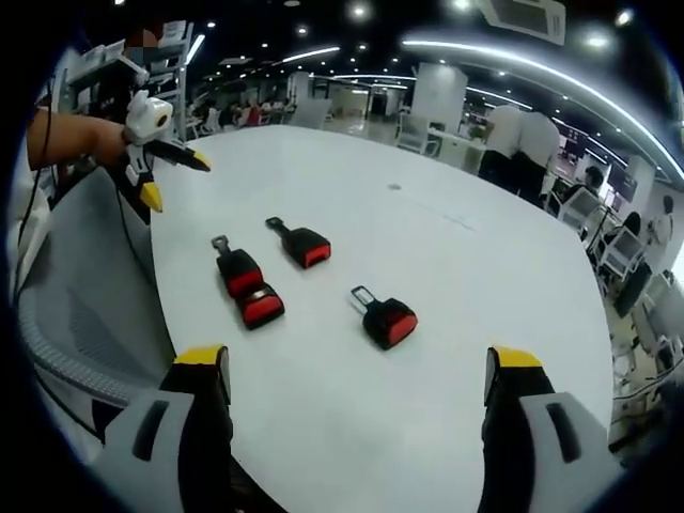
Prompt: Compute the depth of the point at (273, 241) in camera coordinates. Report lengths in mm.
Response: ~391 millimetres

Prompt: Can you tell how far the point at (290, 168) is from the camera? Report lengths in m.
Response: ~0.727 metres

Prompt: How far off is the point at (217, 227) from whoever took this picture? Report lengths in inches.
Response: ~15.9 inches

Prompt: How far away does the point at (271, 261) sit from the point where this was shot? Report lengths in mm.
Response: ~349 millimetres

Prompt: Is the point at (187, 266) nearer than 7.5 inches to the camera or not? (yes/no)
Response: No

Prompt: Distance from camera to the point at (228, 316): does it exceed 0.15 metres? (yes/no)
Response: Yes

